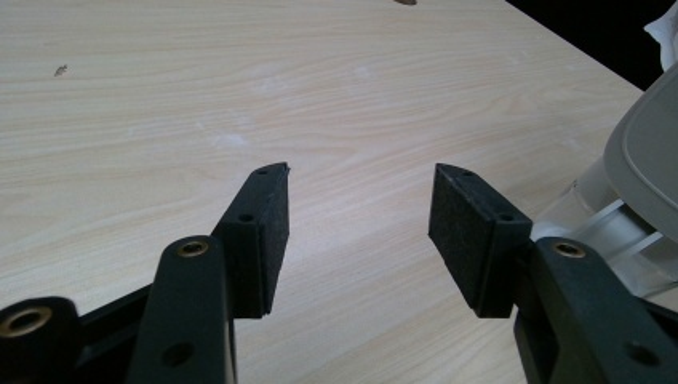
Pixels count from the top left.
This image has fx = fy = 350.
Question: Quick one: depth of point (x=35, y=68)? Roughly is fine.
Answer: About 26 cm.

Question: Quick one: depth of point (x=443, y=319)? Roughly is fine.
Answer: About 21 cm.

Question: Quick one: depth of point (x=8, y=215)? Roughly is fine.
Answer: About 19 cm.

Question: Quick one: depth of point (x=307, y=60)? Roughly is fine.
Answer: About 35 cm.

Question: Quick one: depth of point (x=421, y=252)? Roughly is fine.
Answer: About 23 cm.

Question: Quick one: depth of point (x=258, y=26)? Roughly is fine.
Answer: About 37 cm.

